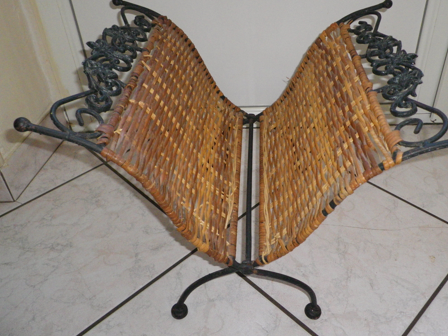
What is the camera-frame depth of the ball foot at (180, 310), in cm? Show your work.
Edges: (170, 311), (187, 311)
Physical size across the view ≈ 2.5 cm
Apparent size = 187 − 170 = 17 px
Focal length ≈ 450 px
Distance from the camera = focal length × physical size ÷ apparent size = 450 × 2.5 ÷ 17 = 66.2 cm
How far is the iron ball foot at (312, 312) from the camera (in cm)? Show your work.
Edges: (304, 311), (321, 311)
Physical size across the view ≈ 2.5 cm
Apparent size = 321 − 304 = 17 px
Distance from the camera = focal length × physical size ÷ apparent size = 450 × 2.5 ÷ 17 = 66.2 cm
